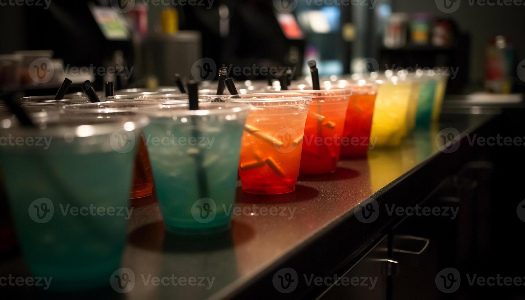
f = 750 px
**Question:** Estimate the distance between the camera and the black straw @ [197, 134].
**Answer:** Depth: 709 millimeters.

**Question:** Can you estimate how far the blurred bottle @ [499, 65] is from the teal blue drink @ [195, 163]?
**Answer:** Looks like 1992 millimeters.

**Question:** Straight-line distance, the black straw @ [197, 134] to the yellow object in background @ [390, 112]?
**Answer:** approx 530 millimeters

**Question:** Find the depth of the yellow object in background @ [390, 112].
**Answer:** It's roughly 1169 millimeters from the lens.

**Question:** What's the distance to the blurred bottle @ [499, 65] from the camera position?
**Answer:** Close to 2494 millimeters.

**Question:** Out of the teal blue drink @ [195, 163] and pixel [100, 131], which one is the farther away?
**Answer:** The teal blue drink @ [195, 163], by depth.

